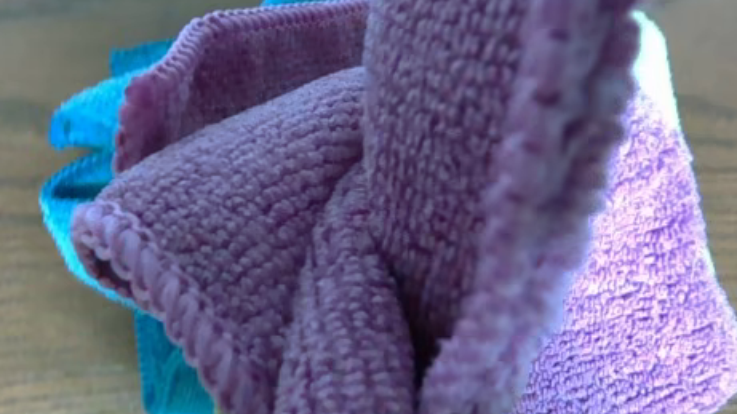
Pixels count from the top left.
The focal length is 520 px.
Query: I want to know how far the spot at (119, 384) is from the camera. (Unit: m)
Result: 0.162 meters.
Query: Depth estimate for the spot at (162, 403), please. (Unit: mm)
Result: Roughly 153 millimeters.
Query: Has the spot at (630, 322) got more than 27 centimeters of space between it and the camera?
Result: Nope.
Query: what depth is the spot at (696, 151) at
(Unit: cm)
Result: It's roughly 23.6 centimeters from the lens.
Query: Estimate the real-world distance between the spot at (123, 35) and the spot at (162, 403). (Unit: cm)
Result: It's about 13.4 centimeters.
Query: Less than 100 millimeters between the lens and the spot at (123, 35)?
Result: Nope.
